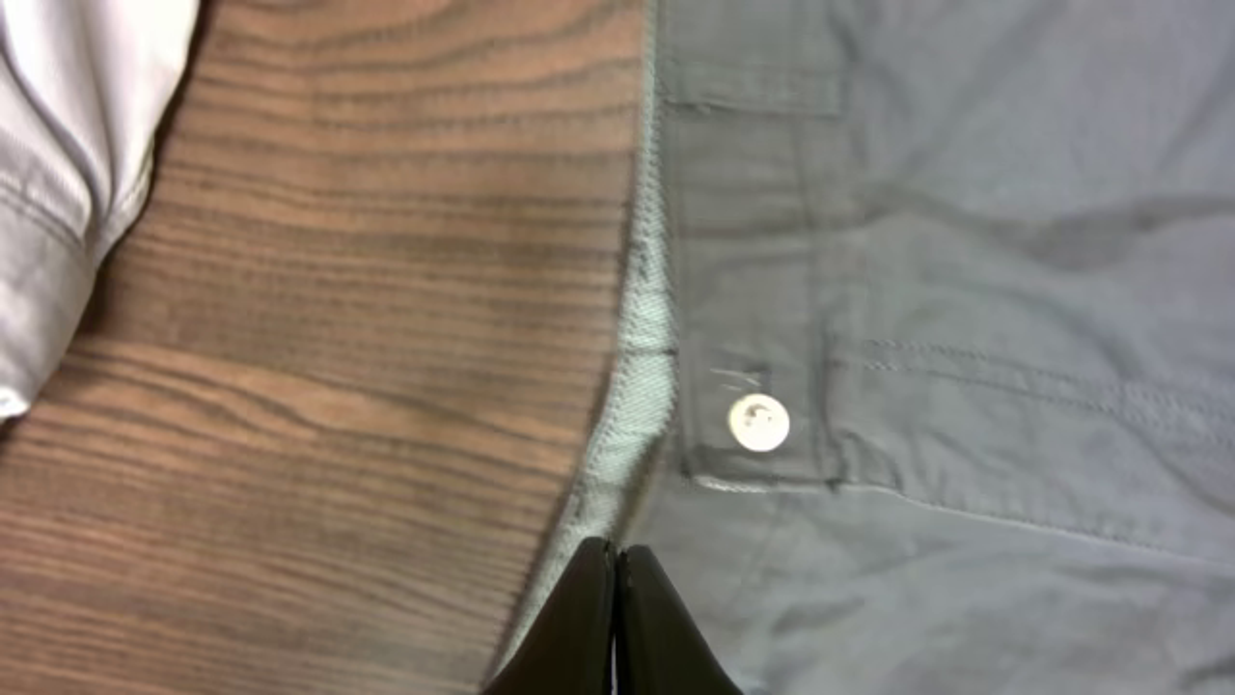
**Is a right pan the correct fix for the grey cloth at 946,163 being off-centre?**
Yes

**Which of the image's two halves, right or left, should you print if you want the part of the grey cloth at 946,163 in the print?**
Right

